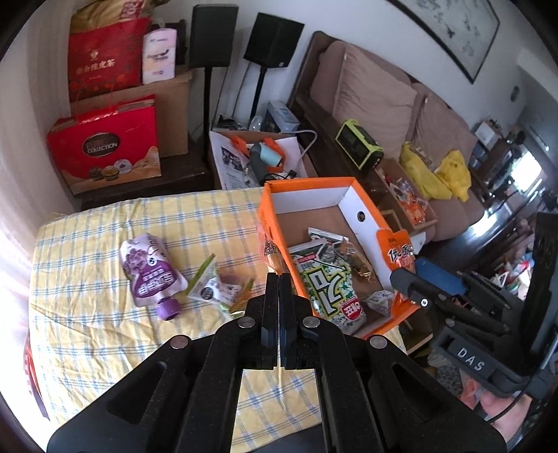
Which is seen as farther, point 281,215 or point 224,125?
point 224,125

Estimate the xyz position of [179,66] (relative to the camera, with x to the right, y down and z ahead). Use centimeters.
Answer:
(-32.6, -53.1, 52.2)

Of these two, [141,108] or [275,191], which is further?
[141,108]

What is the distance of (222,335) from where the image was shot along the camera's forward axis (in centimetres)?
6.8

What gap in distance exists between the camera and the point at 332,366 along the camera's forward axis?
54mm

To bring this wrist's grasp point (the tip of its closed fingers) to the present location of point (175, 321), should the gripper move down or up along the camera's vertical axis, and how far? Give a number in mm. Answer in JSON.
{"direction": "down", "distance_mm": 85}

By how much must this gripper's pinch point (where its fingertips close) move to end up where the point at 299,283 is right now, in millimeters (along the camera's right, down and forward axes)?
(25, 29, 100)

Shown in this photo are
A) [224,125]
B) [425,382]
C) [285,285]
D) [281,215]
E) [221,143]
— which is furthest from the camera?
[224,125]

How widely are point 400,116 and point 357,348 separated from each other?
1142 mm

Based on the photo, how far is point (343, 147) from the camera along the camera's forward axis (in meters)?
0.60

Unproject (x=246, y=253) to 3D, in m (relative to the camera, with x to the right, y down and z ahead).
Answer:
(-0.045, 0.041, 0.313)

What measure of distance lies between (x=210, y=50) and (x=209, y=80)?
15.0 cm

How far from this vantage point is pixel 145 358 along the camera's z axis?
18.7 cm

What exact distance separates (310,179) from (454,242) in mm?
1911

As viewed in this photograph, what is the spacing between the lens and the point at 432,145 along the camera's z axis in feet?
3.48

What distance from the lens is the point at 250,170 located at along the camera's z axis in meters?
0.67

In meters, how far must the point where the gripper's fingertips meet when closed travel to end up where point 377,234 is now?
0.10

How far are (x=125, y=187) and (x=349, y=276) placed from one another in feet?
2.06

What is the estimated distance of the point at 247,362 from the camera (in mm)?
66

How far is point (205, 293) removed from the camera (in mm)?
242

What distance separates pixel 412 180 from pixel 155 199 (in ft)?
3.15

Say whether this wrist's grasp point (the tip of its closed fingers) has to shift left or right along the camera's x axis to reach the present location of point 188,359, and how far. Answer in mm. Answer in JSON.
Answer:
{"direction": "left", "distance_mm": 30}

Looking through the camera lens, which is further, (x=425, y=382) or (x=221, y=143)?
(x=221, y=143)

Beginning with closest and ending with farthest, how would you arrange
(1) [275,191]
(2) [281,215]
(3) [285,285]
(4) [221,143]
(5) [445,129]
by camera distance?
(3) [285,285] → (1) [275,191] → (2) [281,215] → (4) [221,143] → (5) [445,129]

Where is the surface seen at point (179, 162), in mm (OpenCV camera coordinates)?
(-317, -204, 626)

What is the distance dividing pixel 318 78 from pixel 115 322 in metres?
1.08

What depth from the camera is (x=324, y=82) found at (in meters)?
0.79
